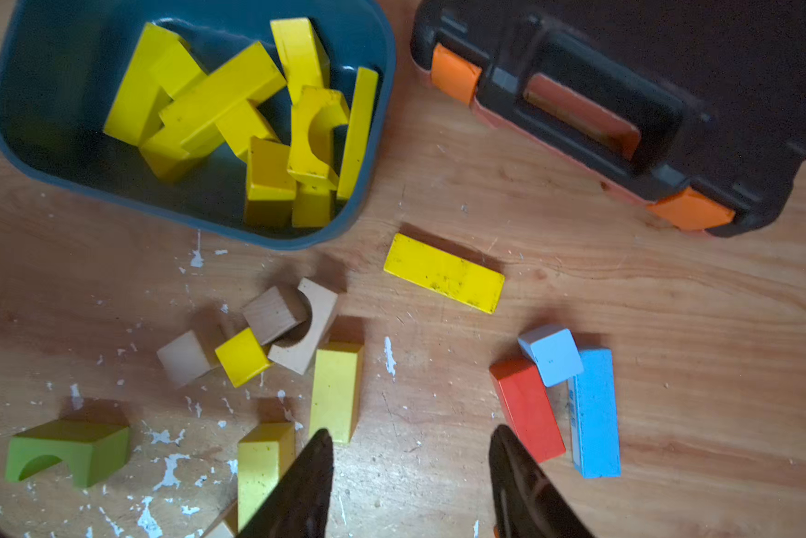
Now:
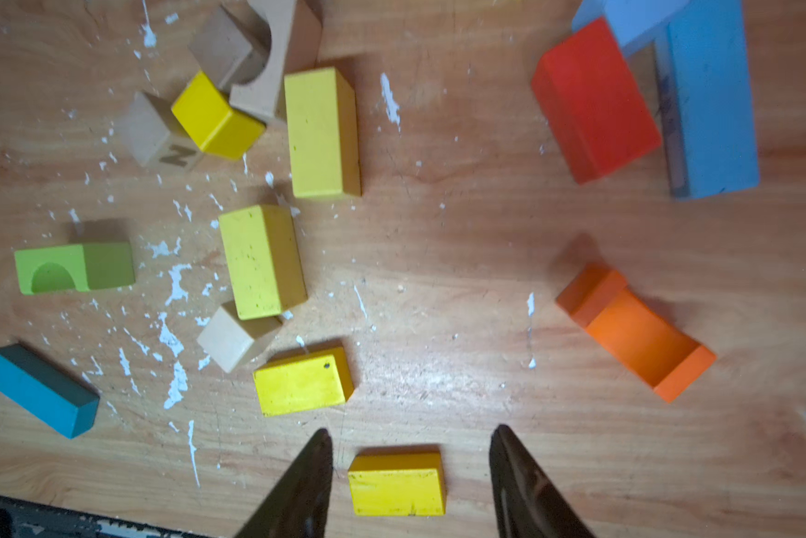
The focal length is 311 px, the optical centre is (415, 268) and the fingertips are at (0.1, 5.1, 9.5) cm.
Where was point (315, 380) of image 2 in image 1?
out of view
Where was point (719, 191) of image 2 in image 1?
[599, 476]
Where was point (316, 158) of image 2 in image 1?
[332, 415]
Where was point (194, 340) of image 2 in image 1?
[175, 527]
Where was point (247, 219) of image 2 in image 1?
[264, 451]
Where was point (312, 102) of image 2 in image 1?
[337, 373]
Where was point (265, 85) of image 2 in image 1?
[300, 351]
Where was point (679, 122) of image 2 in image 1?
[578, 431]
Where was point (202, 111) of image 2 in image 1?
[243, 358]
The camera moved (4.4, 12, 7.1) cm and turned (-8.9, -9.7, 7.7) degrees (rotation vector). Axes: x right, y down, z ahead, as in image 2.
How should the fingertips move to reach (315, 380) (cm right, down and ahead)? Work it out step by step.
Same point in image 1: out of view, so can't triangulate
Depth by eye ≈ 19.5 cm
Right of the camera ≈ -6.3 cm
Down from the camera ≈ 6.6 cm
Offset = (right, down, depth) − fingertips = (-6.3, 6.6, 19.5) − (0.1, 5.1, 9.5) = (-6.4, 1.5, 10.0) cm
Between the fingers? no
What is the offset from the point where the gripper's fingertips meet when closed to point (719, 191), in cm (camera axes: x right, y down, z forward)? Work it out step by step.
Same point in image 1: (599, 476)
Lens distortion: small, but non-square pixels can throw off triangulation
Depth by eye ≈ 14.7 cm
Right of the camera ≈ 14.5 cm
Down from the camera ≈ -3.4 cm
Offset = (right, down, depth) − fingertips = (14.5, -3.4, 14.7) − (0.1, 5.1, 9.5) = (14.4, -8.5, 5.2) cm
Between the fingers? no
